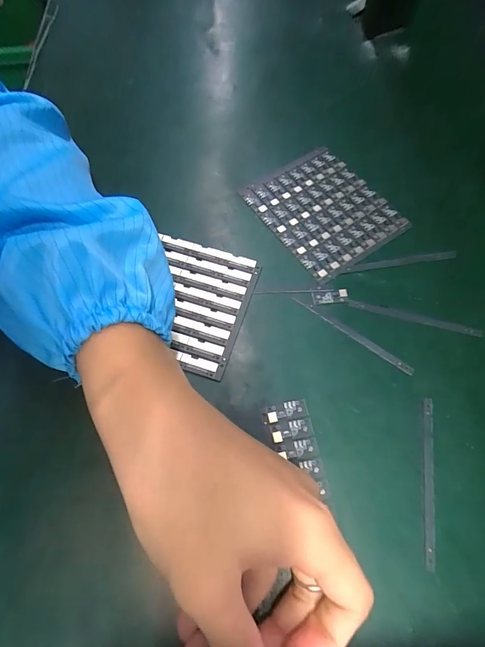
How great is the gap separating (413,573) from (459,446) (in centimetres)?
7.7

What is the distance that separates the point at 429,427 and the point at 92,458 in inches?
8.17

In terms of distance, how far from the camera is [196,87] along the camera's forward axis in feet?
1.74

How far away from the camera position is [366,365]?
0.803 ft

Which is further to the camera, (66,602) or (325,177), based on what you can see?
(325,177)

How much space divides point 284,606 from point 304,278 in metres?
0.20

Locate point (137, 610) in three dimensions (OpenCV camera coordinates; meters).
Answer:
(-0.055, 0.150, 0.190)

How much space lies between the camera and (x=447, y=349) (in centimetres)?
25.3

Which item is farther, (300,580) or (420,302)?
(420,302)

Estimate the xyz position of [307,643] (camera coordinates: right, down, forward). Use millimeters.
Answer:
(29, 144, 164)

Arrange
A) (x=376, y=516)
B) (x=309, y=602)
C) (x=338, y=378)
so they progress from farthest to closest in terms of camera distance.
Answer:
(x=338, y=378) → (x=376, y=516) → (x=309, y=602)

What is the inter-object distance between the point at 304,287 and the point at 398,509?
6.03 inches

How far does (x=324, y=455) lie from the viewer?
22.3 cm

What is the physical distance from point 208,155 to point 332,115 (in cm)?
25.1

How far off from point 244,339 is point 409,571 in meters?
0.16

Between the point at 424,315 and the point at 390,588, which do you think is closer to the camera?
the point at 390,588

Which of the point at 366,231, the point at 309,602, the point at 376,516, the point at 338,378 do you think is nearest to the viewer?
the point at 309,602

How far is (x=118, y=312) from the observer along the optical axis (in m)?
0.17

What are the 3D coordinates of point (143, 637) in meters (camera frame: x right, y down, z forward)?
(-0.050, 0.159, 0.185)

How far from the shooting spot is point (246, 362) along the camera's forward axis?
0.25m

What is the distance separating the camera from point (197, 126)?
635 mm

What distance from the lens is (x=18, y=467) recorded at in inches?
8.52

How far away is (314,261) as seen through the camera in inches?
10.90
